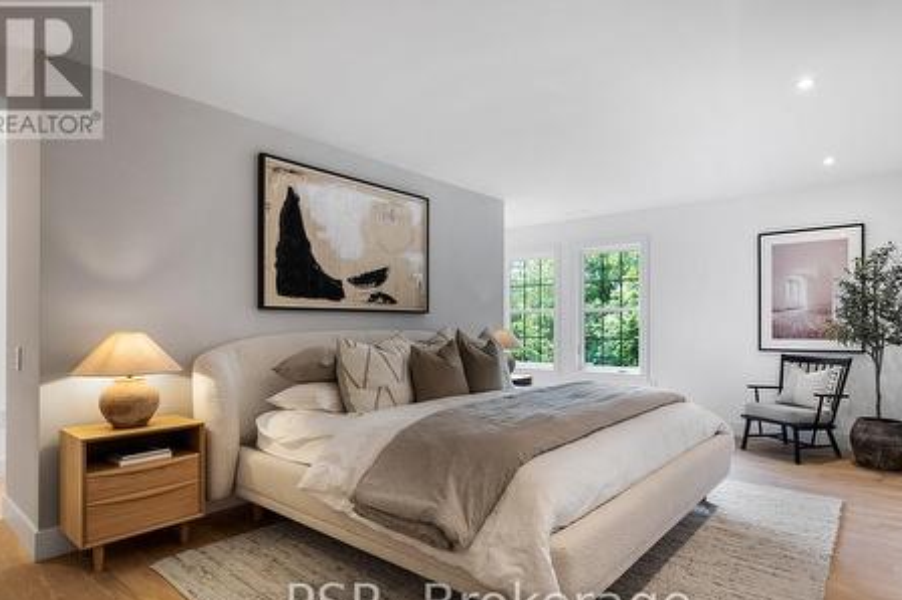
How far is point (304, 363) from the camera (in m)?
3.045
